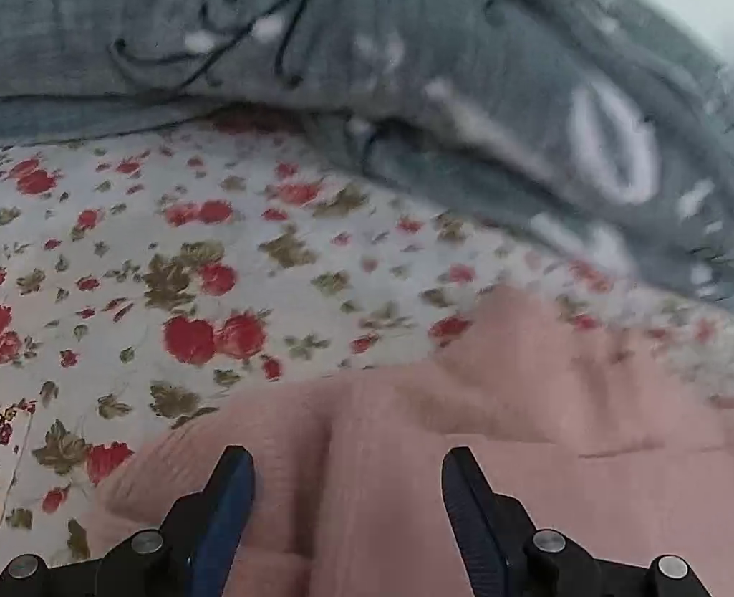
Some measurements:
Q1. Which one is more in the foreground, the spot at pixel (157,303) or the spot at pixel (234,135)?
A) the spot at pixel (157,303)
B) the spot at pixel (234,135)
A1. A

Q2. Guess how far the spot at pixel (74,481) is from the lens.
A) 0.245 metres
B) 0.112 metres
C) 0.052 metres
A2. B

Q3. The spot at pixel (546,242) is how far from the camera?
A) 0.033 metres
B) 0.066 metres
C) 0.272 metres
D) 0.134 metres
A3. C

Q4. What is the distance between the spot at pixel (234,135) and the spot at pixel (238,302), measured point to point?
A) 0.135 metres
B) 0.069 metres
C) 0.263 metres
A4. A

Q5. Work out how far the spot at pixel (238,302) is from the camera's viewpoint.
A) 0.186 metres
B) 0.390 metres
A5. A

Q6. So how much further back is the spot at pixel (490,210) than the spot at pixel (215,563), then?
A) 0.191 metres
B) 0.125 metres
C) 0.082 metres
A6. A

